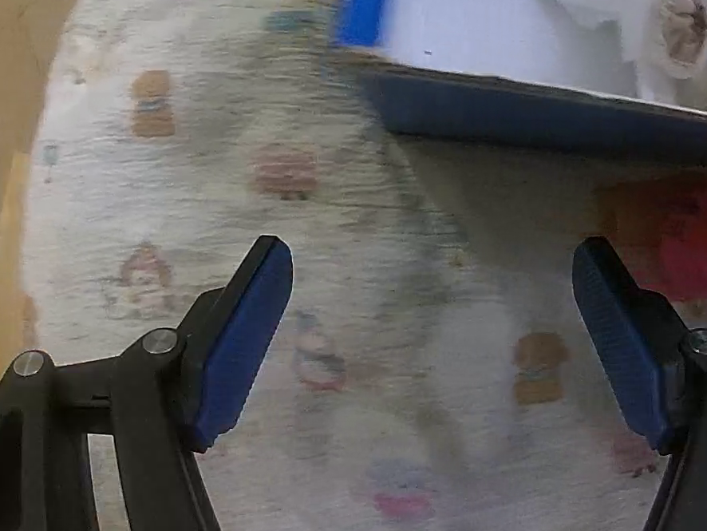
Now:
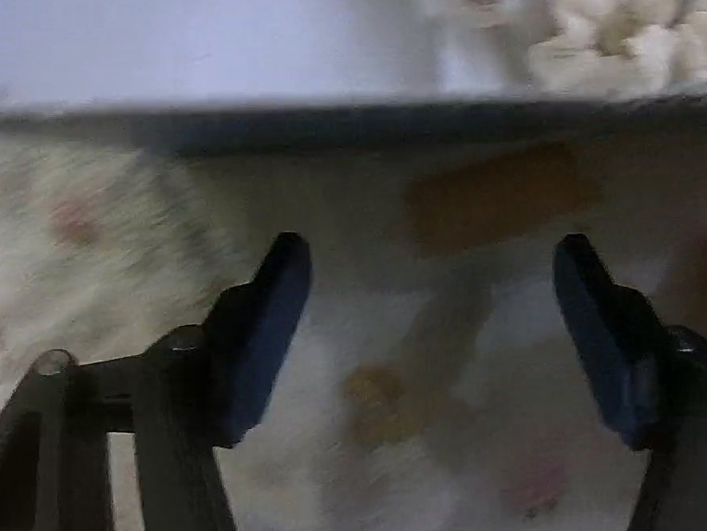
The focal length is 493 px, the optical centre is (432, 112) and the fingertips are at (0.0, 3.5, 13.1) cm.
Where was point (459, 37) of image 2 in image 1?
[652, 80]
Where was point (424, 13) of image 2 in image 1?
[627, 56]
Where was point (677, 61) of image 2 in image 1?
out of view
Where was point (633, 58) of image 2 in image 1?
out of view
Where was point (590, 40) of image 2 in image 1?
out of view
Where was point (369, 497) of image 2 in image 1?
[515, 448]
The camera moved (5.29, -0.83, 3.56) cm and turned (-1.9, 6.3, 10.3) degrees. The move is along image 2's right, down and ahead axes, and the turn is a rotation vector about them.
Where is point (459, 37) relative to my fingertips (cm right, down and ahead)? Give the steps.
In image 1: (652, 80)
Lens distortion: too large to triangulate
Depth by eye ≈ 14.6 cm
Right of the camera = (x − centre x) × depth / focal length = (459 − 432) × 14.6 / 493 = 0.8 cm
Down from the camera = (y − centre y) × depth / focal length = (37 − 112) × 14.6 / 493 = -2.2 cm
From the fingertips = (right, down, depth) − fingertips = (0.8, -2.2, 14.6) − (0.0, 3.5, 13.1) = (0.8, -5.7, 1.5) cm
Is that point where the fingertips would close? no
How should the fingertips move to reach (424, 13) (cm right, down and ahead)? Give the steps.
In image 1: (627, 56)
Lens distortion: too large to triangulate
Depth by eye ≈ 15.4 cm
Right of the camera = (x − centre x) × depth / focal length = (424 − 432) × 15.4 / 493 = -0.2 cm
Down from the camera = (y − centre y) × depth / focal length = (13 − 112) × 15.4 / 493 = -3.1 cm
From the fingertips = (right, down, depth) − fingertips = (-0.2, -3.1, 15.4) − (0.0, 3.5, 13.1) = (-0.2, -6.6, 2.3) cm
Is that point where the fingertips would close? no
